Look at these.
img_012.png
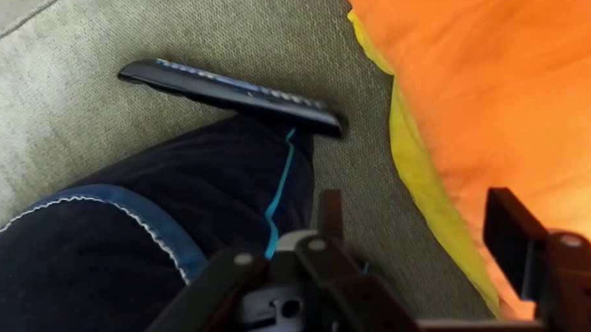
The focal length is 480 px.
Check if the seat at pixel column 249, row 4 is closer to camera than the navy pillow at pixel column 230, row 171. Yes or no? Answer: no
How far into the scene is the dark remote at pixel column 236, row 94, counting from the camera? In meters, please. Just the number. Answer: 0.441
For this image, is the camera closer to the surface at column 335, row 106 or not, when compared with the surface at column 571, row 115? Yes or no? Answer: no
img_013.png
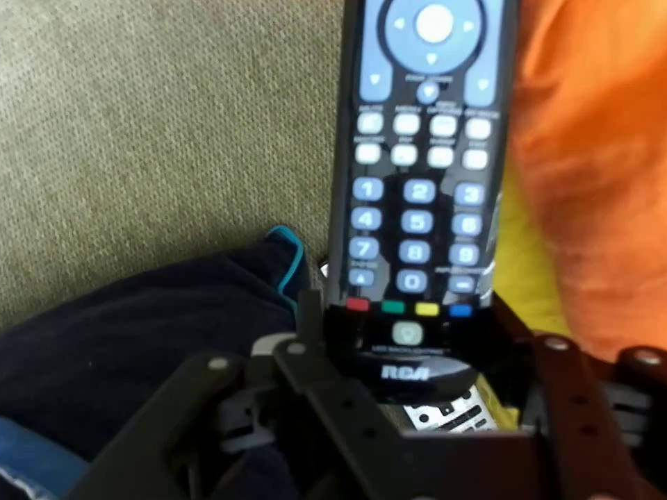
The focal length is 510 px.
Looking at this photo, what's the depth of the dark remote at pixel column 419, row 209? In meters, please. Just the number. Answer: 0.140
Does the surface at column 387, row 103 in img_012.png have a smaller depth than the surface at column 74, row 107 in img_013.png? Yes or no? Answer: no
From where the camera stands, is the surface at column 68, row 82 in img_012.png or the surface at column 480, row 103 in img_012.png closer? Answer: surface at column 480, row 103 in img_012.png
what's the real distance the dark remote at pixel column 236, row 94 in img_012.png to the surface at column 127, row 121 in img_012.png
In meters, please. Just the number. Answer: 0.127
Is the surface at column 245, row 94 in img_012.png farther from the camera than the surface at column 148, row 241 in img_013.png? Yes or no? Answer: yes
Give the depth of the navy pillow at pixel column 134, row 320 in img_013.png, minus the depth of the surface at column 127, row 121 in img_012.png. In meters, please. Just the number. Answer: -0.266
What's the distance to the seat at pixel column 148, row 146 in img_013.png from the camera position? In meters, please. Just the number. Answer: 0.292
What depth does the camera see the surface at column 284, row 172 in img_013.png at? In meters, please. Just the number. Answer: 0.308
